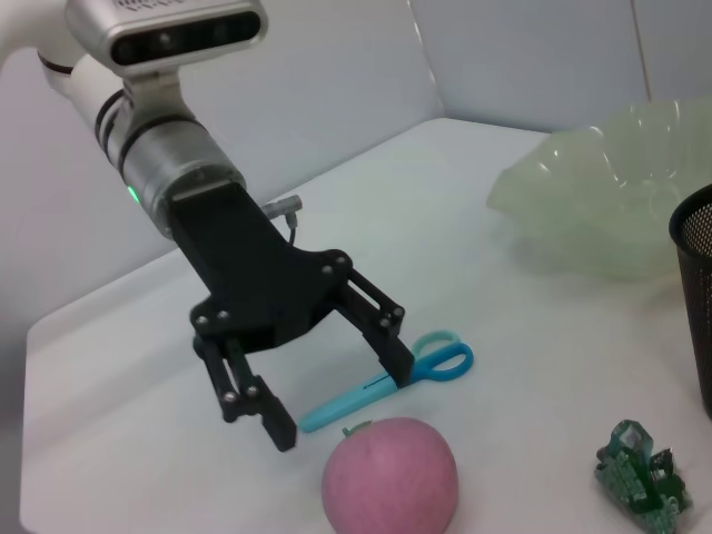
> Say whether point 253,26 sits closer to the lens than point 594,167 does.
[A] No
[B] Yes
[B] Yes
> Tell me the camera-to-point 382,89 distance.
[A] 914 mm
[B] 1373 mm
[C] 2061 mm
[A] 914 mm
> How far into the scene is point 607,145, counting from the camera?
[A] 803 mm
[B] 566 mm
[B] 566 mm
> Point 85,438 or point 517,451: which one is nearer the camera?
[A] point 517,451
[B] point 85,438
[A] point 517,451
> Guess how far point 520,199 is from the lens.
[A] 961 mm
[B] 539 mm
[B] 539 mm
